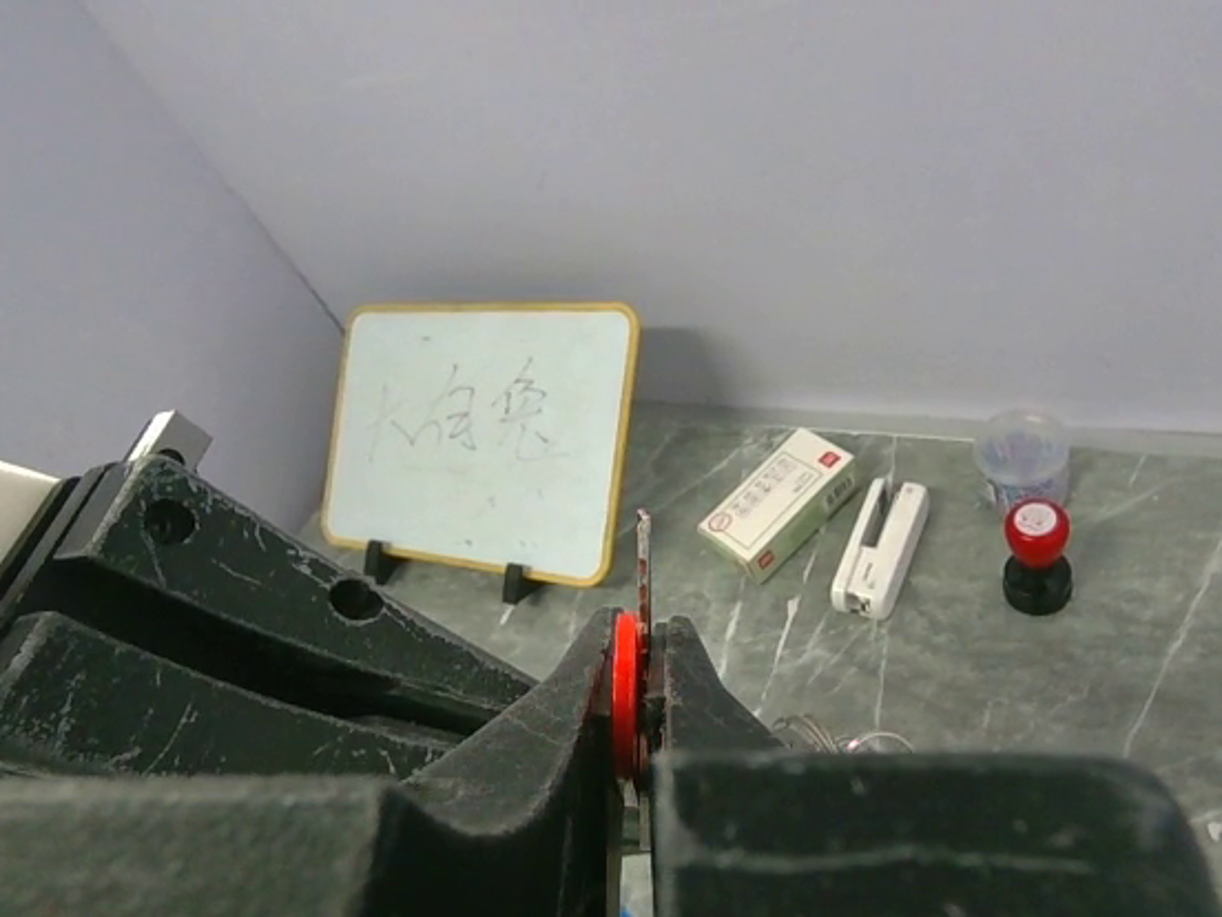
Question: Which side edge, left or right, would the white stapler leave the frame through if it took the shortest horizontal path out?
Answer: right

Question: If the camera pans left, will the white stapler drift toward the middle of the frame?
Answer: no

